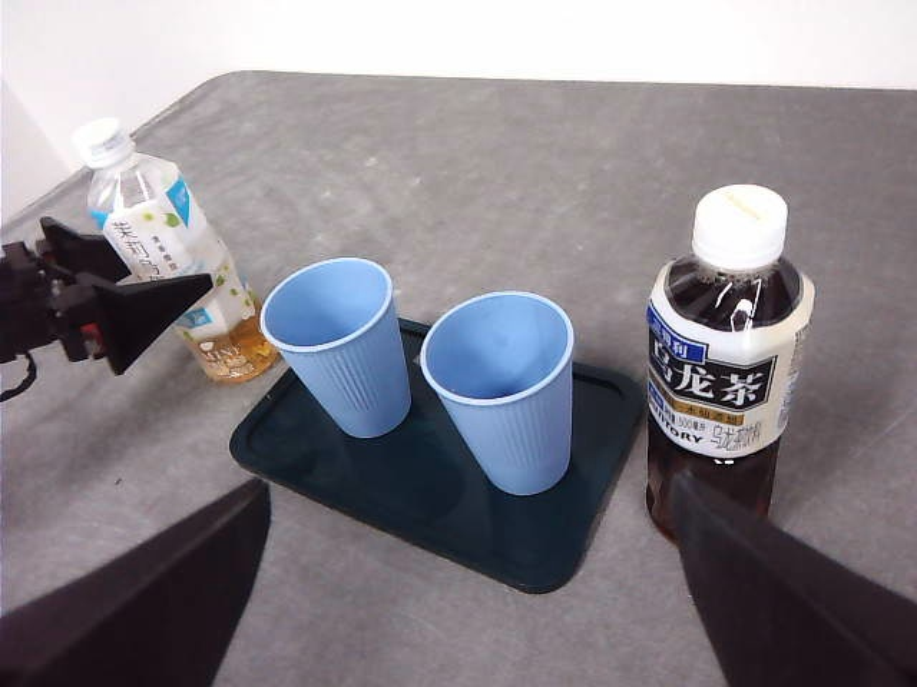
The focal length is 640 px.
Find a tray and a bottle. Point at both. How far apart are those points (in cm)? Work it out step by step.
Tray: pixel (411, 483), depth ≈ 41.8 cm
Bottle: pixel (145, 208), depth ≈ 40.6 cm
Gap across the image ≈ 24.1 cm
Depth gap = 41.8 - 40.6 = 1.2 cm
Straight-line distance = √(gap across the image² + depth gap²) = √(24.1² + 1.2²) = 24.1 cm
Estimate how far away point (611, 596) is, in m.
0.349
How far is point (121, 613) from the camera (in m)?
0.078
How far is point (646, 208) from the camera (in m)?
0.573
